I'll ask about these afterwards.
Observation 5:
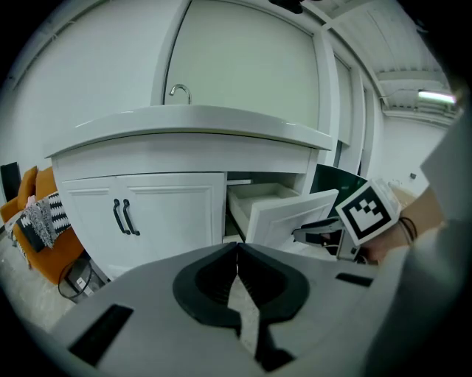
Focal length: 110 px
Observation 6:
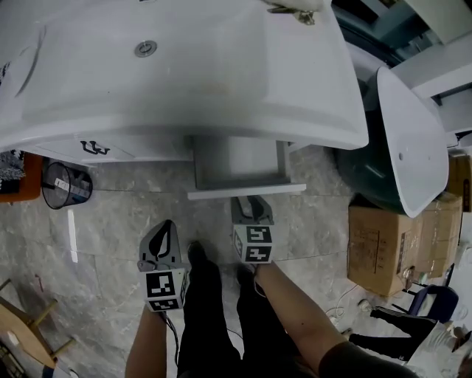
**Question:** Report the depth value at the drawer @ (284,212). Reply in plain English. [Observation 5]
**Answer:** I'd say 19.4 cm.

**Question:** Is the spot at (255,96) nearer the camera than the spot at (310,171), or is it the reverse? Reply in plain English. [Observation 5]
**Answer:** The nearer one is the spot at (310,171).

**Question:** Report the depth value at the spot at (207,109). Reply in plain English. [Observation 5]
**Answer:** Approximately 19.1 cm.

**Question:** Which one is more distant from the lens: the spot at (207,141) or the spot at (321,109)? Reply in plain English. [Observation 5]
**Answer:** The spot at (321,109), it's more distant.

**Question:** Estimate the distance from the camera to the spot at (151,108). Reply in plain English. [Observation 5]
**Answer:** 15.9 cm or so.

